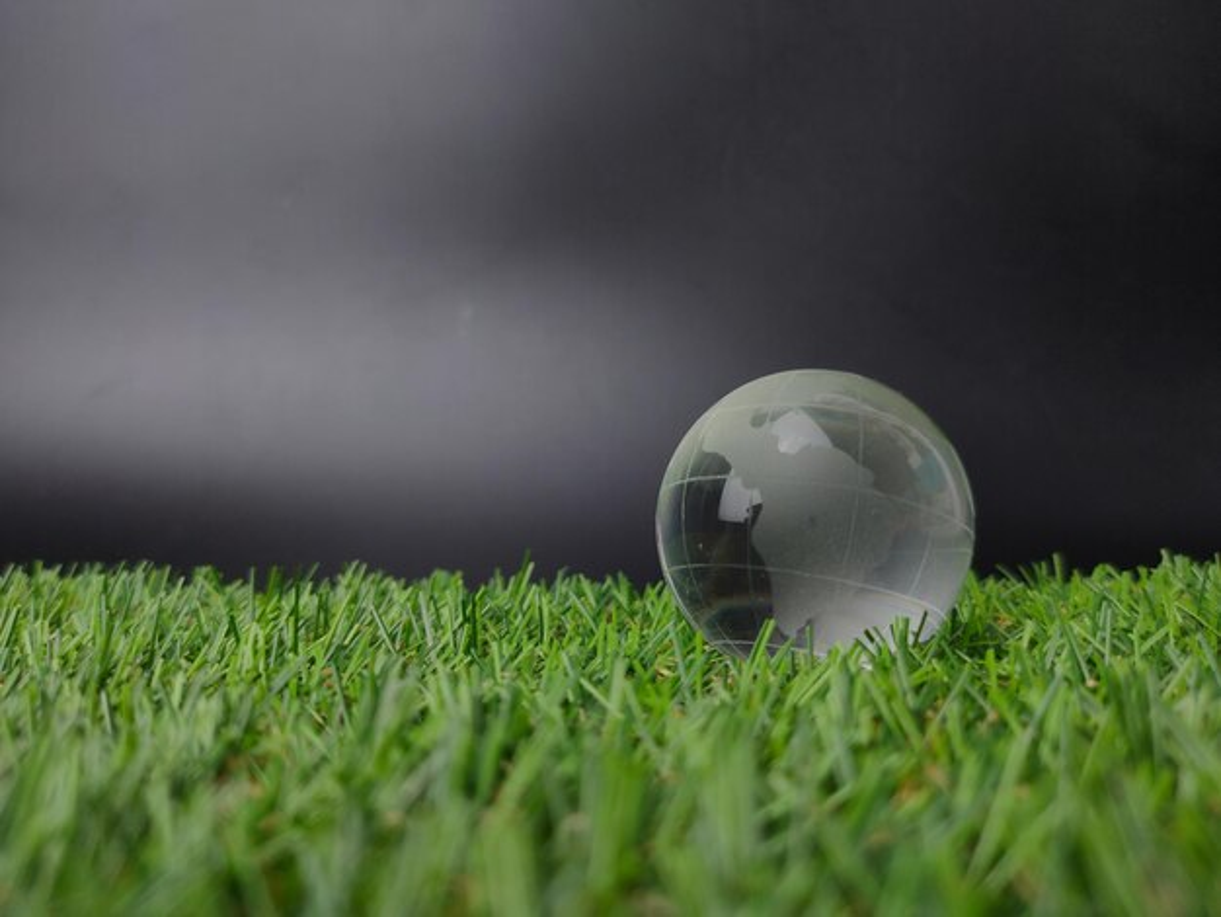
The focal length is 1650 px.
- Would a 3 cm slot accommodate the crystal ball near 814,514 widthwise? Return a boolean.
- false
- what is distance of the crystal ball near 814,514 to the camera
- ~30.7 cm
